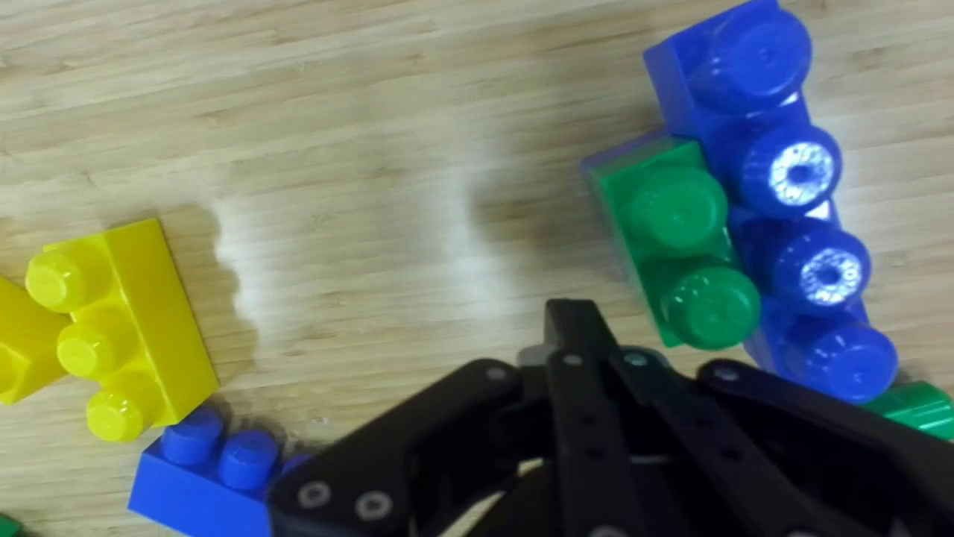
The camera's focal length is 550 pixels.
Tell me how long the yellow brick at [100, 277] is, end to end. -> 9.2 cm
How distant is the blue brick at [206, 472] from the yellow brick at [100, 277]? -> 11.1 cm
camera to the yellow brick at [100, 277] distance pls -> 24.0 cm
